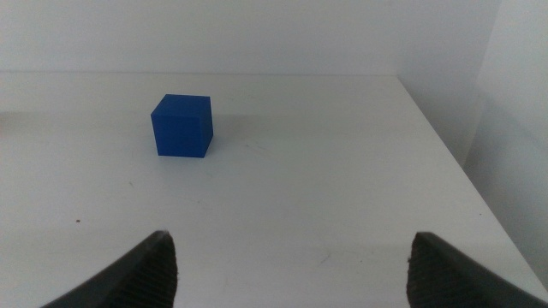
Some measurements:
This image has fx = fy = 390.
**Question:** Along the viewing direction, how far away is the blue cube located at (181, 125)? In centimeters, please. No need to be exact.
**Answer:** 41

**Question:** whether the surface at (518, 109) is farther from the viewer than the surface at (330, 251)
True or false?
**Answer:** true

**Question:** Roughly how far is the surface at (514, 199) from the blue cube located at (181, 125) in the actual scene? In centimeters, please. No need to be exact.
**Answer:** 48

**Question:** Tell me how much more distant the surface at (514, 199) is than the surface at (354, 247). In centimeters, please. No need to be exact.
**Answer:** 24

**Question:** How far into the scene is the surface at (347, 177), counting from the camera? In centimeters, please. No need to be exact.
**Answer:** 41

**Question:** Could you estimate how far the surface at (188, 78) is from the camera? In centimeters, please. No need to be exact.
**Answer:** 61

